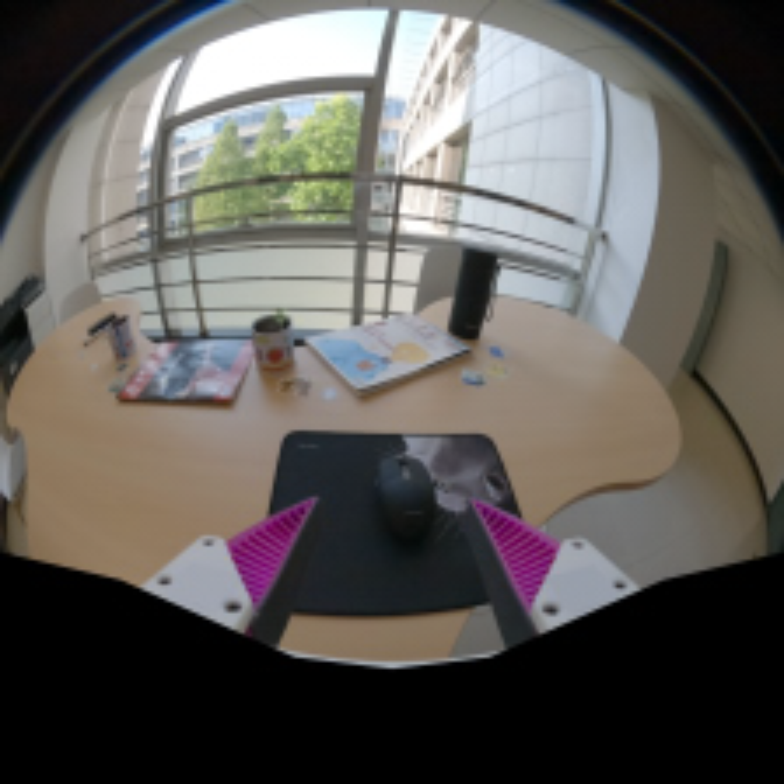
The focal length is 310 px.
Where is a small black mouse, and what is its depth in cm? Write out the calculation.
Pixel: (404, 484)
Endpoints: (384, 504), (432, 492)
Size in pixels = sqrt((432 - 384)^2 + (504 - 492)^2) = 49 px
Physical size ≈ 5.1 cm
Distance from the camera = focal length * physical size / size in pixels = 310 * 5.1 / 49 = 32.3 cm
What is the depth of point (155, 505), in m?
0.28
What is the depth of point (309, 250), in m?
1.65
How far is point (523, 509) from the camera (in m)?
0.34
